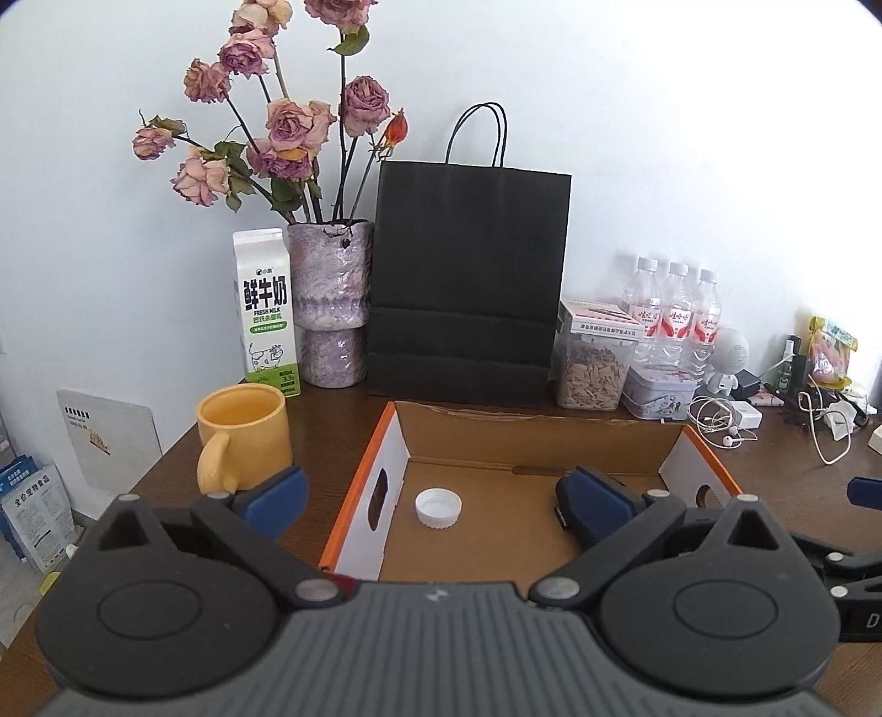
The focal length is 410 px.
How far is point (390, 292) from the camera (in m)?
0.545
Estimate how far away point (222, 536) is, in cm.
7.2
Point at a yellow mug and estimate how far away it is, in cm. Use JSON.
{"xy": [237, 449], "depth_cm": 34.3}
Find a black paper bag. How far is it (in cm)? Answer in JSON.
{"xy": [469, 245], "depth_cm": 51.7}
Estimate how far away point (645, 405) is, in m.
0.546
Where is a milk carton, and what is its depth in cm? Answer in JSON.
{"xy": [262, 255], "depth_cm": 48.1}
